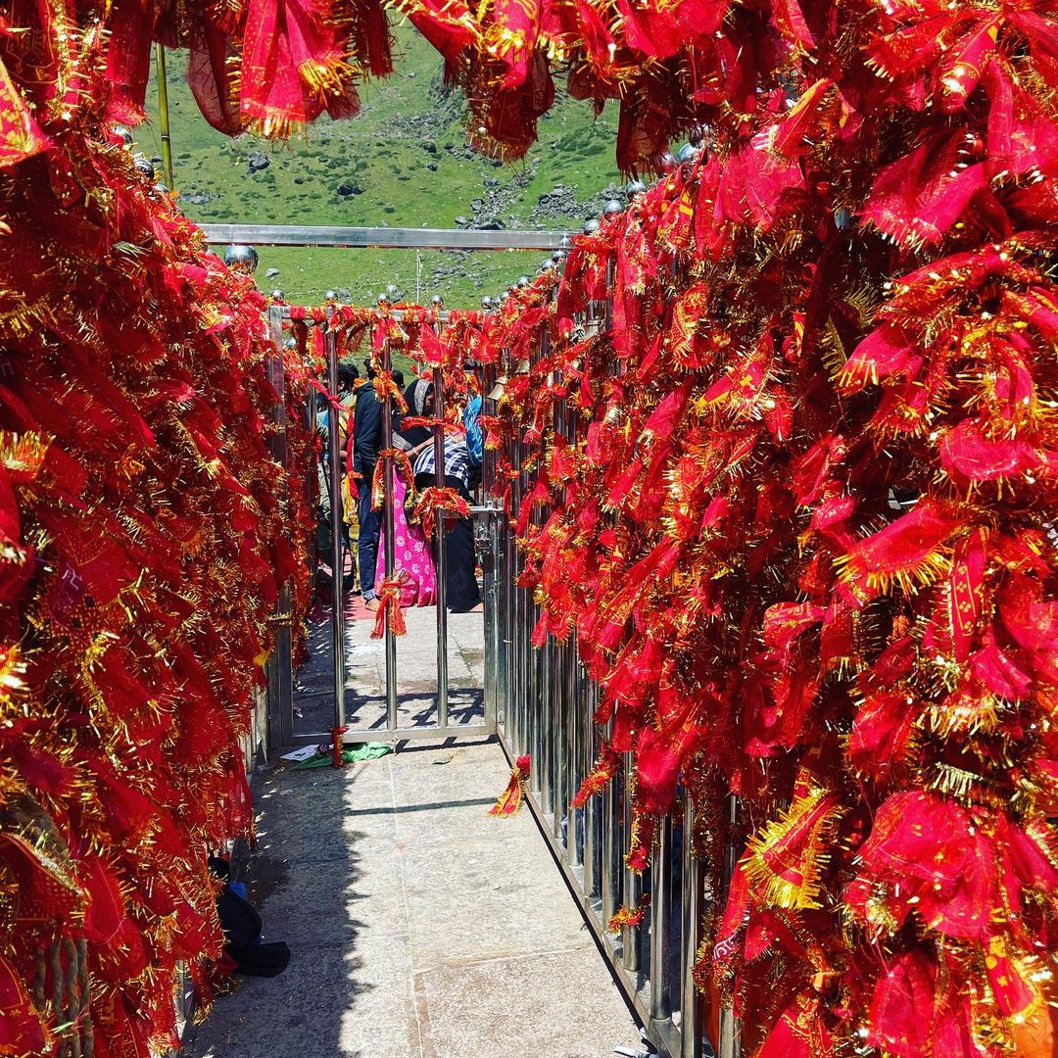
Going by longest dimension, the larger of the metal railing pole at (282, 605) and the green cloth on ground at (346, 755) is the metal railing pole.
The metal railing pole at (282, 605) sits 4.65 meters from the camera.
The green cloth on ground at (346, 755) is at a depth of 4.71 meters.
